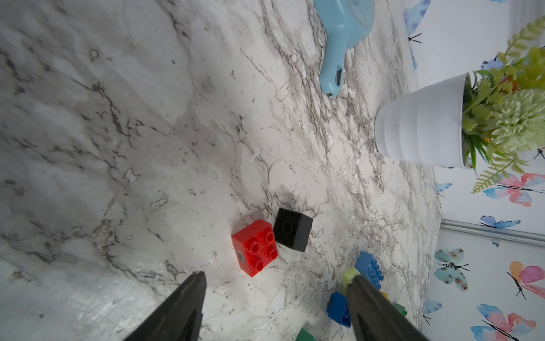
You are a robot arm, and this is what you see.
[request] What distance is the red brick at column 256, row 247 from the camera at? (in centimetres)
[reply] 15.9 cm
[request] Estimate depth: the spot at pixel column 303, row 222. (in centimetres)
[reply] 18.3 cm
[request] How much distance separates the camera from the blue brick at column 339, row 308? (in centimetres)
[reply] 25.7 cm
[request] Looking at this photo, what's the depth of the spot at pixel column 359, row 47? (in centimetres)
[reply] 30.4 cm
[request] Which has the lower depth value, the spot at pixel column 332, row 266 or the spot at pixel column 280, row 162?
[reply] The spot at pixel column 280, row 162
